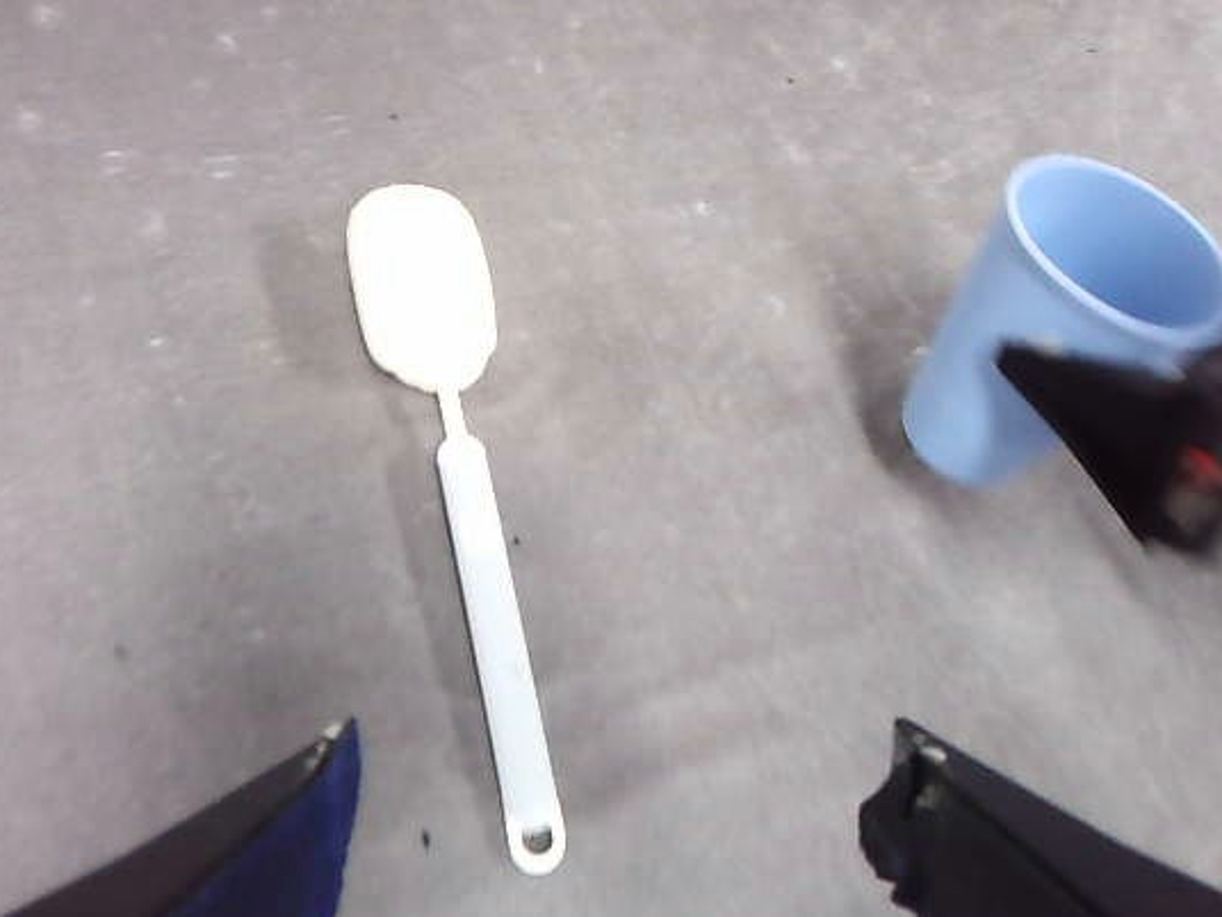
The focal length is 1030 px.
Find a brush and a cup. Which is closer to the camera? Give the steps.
Brush: at (475, 550), depth ≈ 38.5 cm
Cup: at (1063, 309), depth ≈ 34.5 cm
Depths: 34.5 < 38.5
Closer to the camera: cup
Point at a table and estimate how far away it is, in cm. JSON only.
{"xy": [744, 687], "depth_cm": 40.3}
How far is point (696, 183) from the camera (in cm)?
53.9
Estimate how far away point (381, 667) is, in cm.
37.6
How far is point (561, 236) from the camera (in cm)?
50.2
